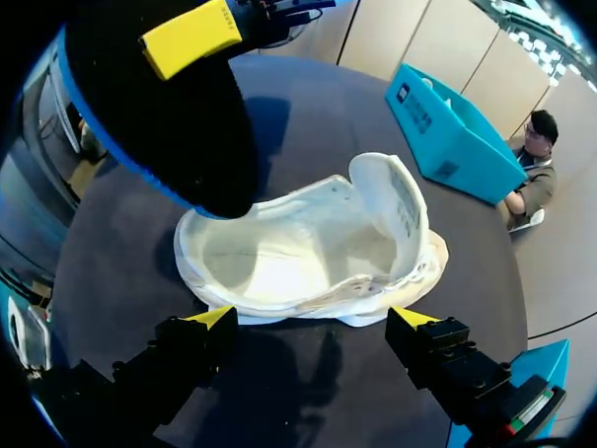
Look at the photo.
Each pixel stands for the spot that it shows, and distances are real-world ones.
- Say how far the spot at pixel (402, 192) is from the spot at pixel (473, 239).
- They're about 35.0 cm apart.
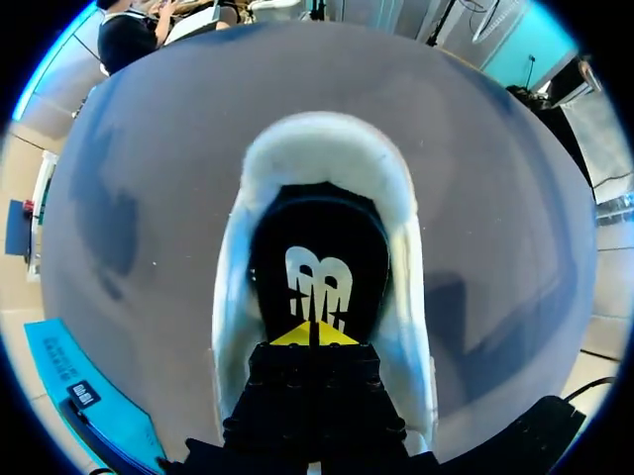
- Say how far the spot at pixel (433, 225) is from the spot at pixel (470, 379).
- They're about 18.0 cm apart.
